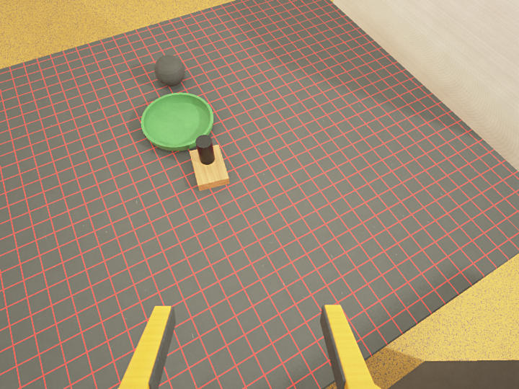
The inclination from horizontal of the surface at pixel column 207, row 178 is 1 degree.
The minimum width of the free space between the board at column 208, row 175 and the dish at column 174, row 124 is 0.009 m.
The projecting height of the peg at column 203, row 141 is 0.040 m.
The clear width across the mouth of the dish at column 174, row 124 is 0.101 m.
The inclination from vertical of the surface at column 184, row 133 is 90 degrees.
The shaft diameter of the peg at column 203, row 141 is 0.022 m.
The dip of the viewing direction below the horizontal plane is 62 degrees.
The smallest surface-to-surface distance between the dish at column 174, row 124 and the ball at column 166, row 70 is 0.021 m.
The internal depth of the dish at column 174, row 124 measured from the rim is 0.014 m.
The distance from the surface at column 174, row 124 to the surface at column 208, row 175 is 0.119 m.
